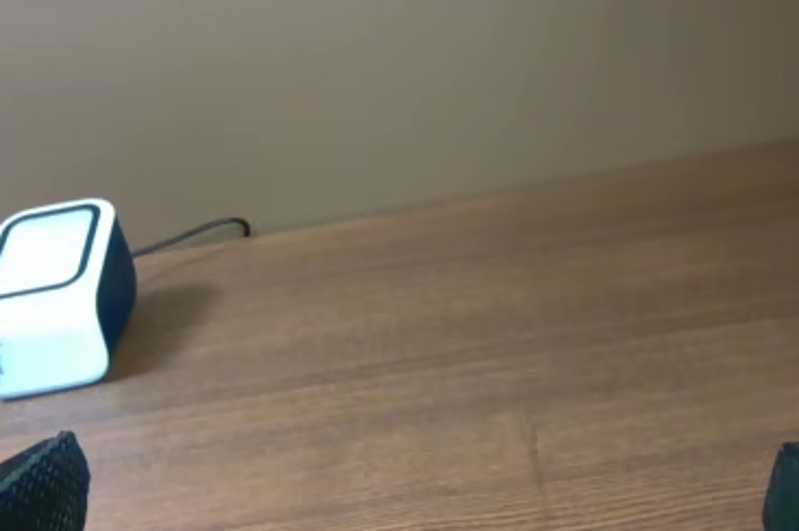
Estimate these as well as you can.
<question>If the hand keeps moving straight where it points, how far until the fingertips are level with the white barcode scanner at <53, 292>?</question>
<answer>Approximately 316 mm</answer>
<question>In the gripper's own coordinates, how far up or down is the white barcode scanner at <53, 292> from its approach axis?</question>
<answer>162 mm down</answer>
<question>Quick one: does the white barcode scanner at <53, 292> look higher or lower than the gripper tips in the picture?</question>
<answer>Higher</answer>
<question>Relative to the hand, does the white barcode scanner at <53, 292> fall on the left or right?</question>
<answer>Left</answer>
